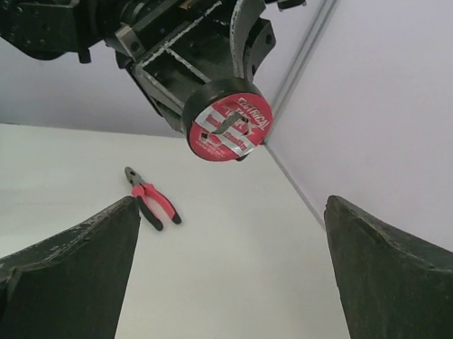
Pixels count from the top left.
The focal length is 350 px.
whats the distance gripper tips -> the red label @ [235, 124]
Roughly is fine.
~4 centimeters

